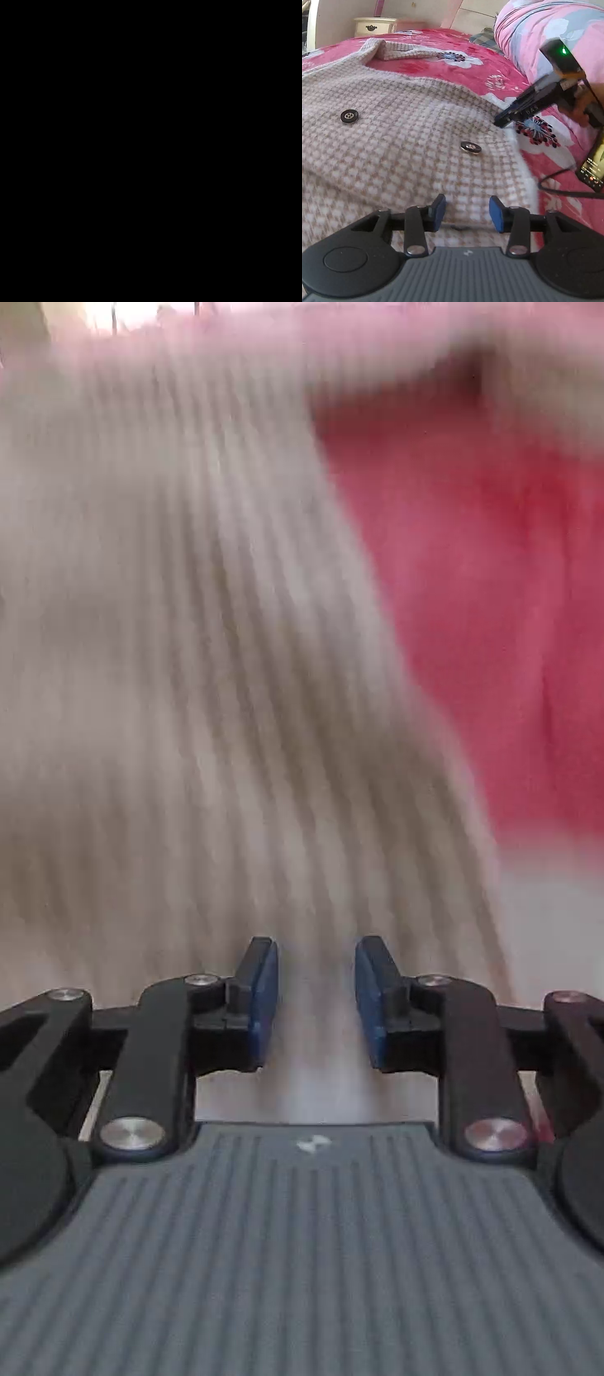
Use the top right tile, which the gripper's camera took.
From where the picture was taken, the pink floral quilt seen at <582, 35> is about 28.6 cm away.
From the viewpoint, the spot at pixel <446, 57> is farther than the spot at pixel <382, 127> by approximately 35.1 cm.
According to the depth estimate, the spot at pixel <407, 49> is 51.3 cm from the camera.
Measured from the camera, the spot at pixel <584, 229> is 5.7 cm away.
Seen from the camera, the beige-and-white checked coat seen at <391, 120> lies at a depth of 21.3 cm.
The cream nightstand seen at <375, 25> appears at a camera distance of 97.8 cm.
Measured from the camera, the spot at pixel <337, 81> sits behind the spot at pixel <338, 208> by 13.2 cm.
